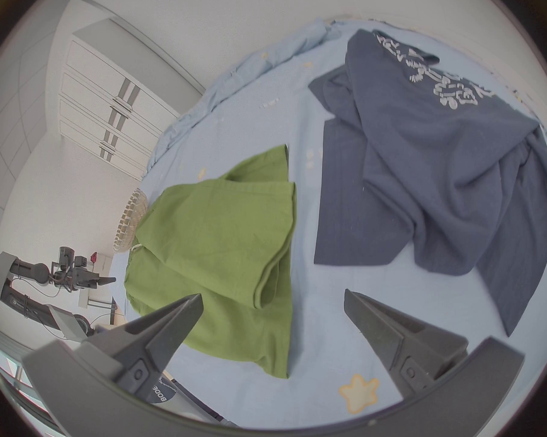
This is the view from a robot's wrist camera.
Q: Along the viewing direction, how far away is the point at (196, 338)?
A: about 150 millimeters
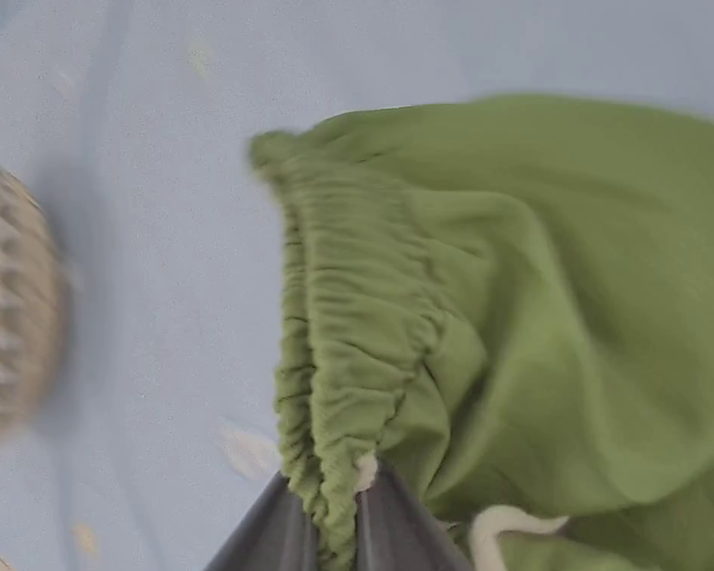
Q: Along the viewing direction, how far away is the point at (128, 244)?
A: about 278 millimeters
